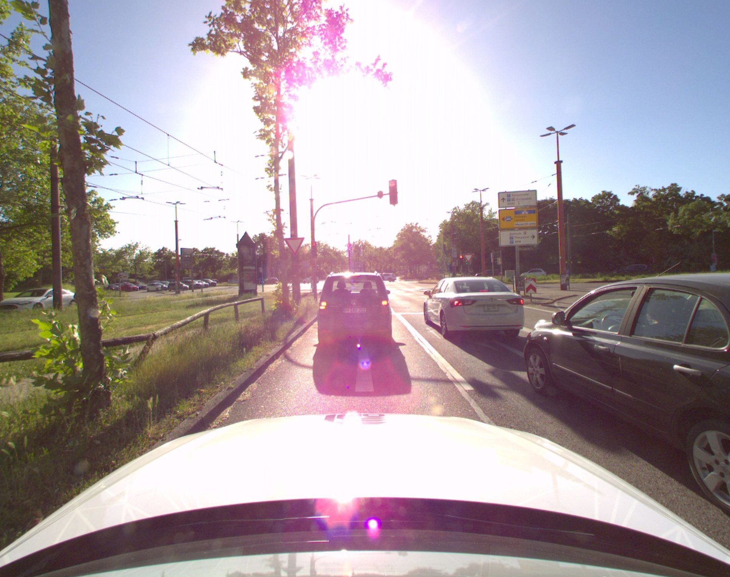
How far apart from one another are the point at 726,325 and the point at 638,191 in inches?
3034

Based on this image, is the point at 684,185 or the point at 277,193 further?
the point at 684,185

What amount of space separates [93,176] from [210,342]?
158 inches

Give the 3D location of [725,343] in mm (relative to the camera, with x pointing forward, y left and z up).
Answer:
(2571, -2375, -356)

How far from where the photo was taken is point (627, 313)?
3463mm

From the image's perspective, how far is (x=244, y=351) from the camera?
670cm

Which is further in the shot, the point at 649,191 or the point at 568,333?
the point at 649,191

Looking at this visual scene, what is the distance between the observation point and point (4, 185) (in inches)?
864

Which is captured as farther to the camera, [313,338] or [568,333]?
[313,338]

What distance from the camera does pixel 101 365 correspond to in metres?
3.59

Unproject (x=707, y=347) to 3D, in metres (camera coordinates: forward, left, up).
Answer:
(2.66, -2.34, -0.40)

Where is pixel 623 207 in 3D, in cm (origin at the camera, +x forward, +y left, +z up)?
(6660, -4530, 1417)

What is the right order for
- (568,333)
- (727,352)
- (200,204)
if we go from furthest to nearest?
(200,204) → (568,333) → (727,352)

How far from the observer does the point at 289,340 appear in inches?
322

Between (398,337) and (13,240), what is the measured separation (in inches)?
1440

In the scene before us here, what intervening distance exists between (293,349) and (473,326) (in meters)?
3.96

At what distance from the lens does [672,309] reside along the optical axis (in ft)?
10.7

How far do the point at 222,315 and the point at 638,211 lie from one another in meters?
72.4

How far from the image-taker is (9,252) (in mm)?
30277

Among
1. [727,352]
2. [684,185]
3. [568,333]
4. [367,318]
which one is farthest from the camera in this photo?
[684,185]

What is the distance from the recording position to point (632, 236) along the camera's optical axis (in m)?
63.0

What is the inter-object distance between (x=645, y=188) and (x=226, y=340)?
77.6 m

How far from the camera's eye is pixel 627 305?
11.5ft
